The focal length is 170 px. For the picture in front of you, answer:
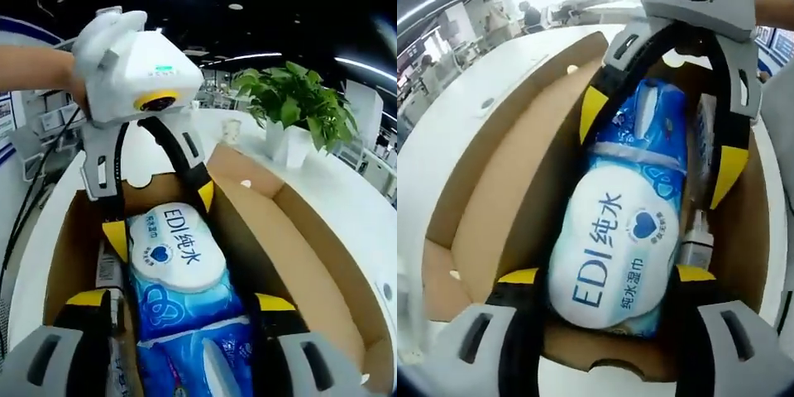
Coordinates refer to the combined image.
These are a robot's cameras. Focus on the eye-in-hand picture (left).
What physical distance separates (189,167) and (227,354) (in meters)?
0.158

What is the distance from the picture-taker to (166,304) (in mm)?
107

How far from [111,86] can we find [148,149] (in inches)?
18.09

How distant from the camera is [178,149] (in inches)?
6.22

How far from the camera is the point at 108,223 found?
5.17 inches

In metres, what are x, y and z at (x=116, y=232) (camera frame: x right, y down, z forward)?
(-0.070, 0.028, 0.136)

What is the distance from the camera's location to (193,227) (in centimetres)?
16.5

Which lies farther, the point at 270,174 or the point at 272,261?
the point at 270,174

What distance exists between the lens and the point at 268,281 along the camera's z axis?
0.105 metres

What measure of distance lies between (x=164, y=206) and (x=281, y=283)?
0.142 m

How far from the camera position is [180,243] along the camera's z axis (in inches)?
5.69

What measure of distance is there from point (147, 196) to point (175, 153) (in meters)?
0.068

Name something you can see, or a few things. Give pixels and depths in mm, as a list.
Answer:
- green potted plant [296, 99]: 330 mm
- opened lid [312, 249]: 201 mm

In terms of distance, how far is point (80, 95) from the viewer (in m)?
0.105

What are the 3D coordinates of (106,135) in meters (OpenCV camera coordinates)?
(-0.072, -0.052, 0.120)

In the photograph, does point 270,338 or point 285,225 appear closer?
point 270,338

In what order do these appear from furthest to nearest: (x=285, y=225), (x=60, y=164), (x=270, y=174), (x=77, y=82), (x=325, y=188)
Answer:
(x=60, y=164) → (x=325, y=188) → (x=270, y=174) → (x=285, y=225) → (x=77, y=82)

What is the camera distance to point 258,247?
11.9 centimetres
